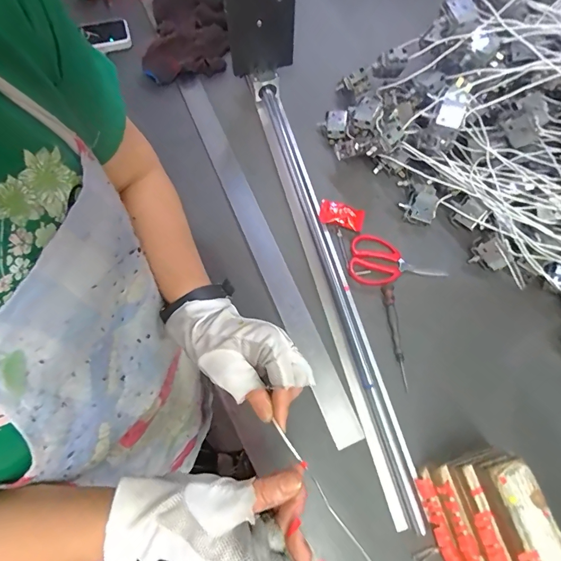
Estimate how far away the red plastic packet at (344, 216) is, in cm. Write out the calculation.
Opposite edges: (319, 209), (363, 221)
True size ≈ 6.9 cm
Apparent size = √((363 − 319)² + (221 − 209)²) = 46 px
Focal length ≈ 390 px
Distance = focal length × true size / apparent size = 390 × 6.9 / 46 = 58.5 cm
